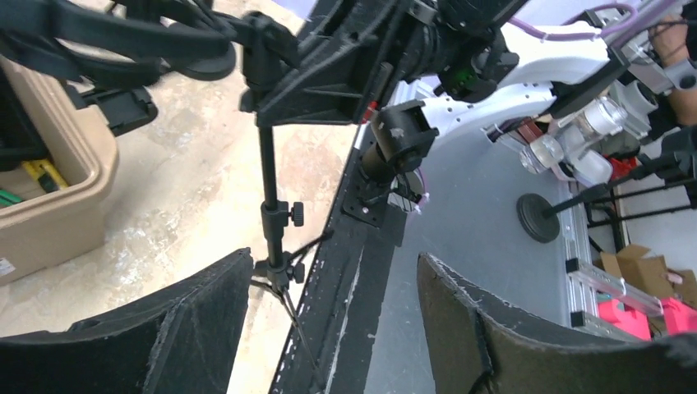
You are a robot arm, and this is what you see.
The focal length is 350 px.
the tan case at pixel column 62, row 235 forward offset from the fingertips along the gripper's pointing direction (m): 0.10
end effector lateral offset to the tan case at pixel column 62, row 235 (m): left: 0.24
